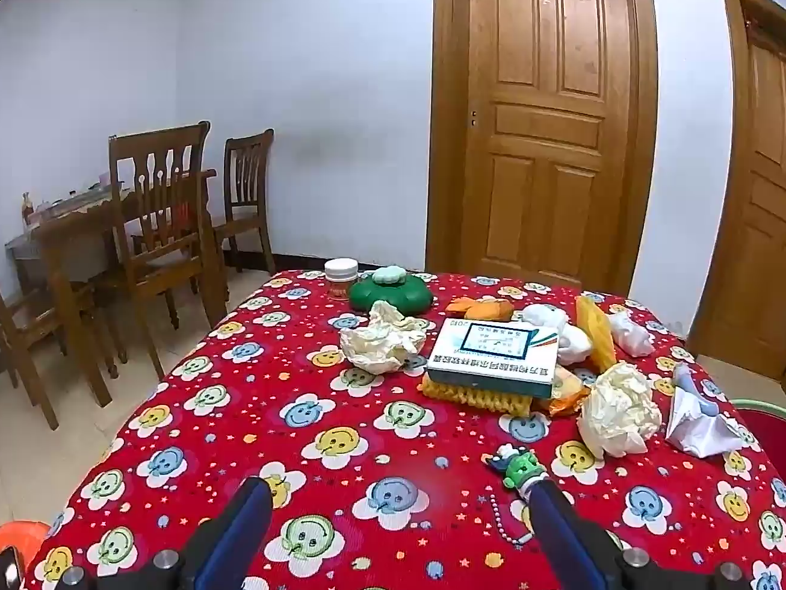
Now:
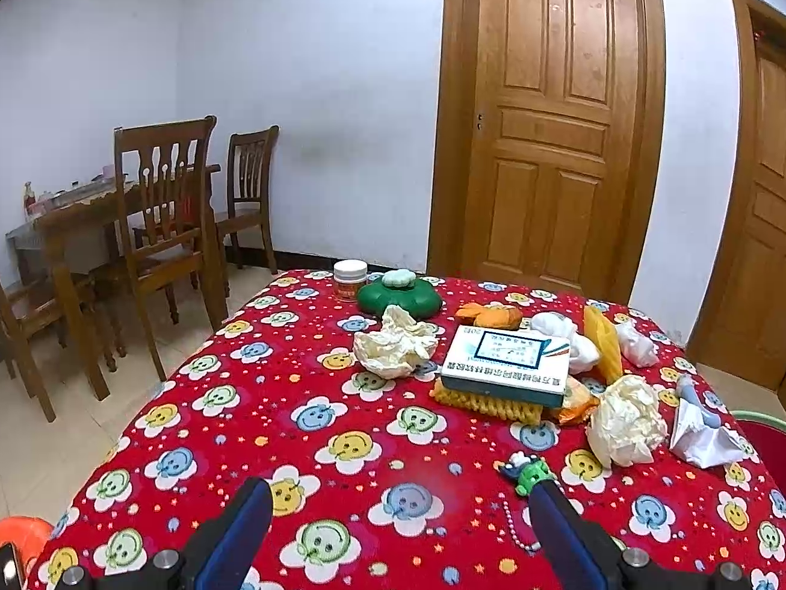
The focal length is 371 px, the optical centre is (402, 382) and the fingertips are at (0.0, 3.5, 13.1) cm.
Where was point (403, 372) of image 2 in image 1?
[391, 367]
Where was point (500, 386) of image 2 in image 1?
[487, 377]
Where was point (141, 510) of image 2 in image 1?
[132, 508]
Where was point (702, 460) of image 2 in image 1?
[699, 450]
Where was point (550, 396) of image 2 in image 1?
[538, 386]
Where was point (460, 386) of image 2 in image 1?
[447, 379]
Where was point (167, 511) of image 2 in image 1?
[157, 509]
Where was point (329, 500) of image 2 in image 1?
[314, 495]
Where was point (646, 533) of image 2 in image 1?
[641, 525]
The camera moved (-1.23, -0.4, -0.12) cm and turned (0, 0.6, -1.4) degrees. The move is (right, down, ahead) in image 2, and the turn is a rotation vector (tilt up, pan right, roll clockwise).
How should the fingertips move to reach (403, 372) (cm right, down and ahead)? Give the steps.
In image 1: (391, 367)
Lens distortion: small
Corrected for the turn = (391, 367) rotated by (0, -0.6, 1.4) degrees = (387, 367)
Parallax in x = 387 - 403 = -16 px
Pixels from centre = 387 - 402 = -15 px
Depth = (focal length × move right - pixels from centre × move ahead) / parallax = (371 × (-1.23) - (-15) × (-0.12)) / (-16) = (-456.33 - 1.8) / (-16) = -458.13 / (-16) = 28.6 cm
Right of the camera = (x - centre x) × depth / focal length = (403 - 402) × 28.6 / 371 = 0.1 cm
Down from the camera = (y - centre y) × depth / focal length = (372 - 382) × 28.6 / 371 = -0.8 cm
Offset = (right, down, depth) - fingertips = (0.1, -0.8, 28.6) - (0.0, 3.5, 13.1) = (0.1, -4.3, 15.5) cm
Would the fingertips close on that exact spot? no
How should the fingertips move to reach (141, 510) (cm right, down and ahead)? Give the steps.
In image 1: (132, 508)
Lens distortion: too large to triangulate
Depth ≈ 17.9 cm
Right of the camera ≈ -16.4 cm
Down from the camera ≈ 8.0 cm
Offset = (right, down, depth) - fingertips = (-16.4, 8.0, 17.9) - (0.0, 3.5, 13.1) = (-16.4, 4.5, 4.8) cm
Would the fingertips close on that exact spot? no
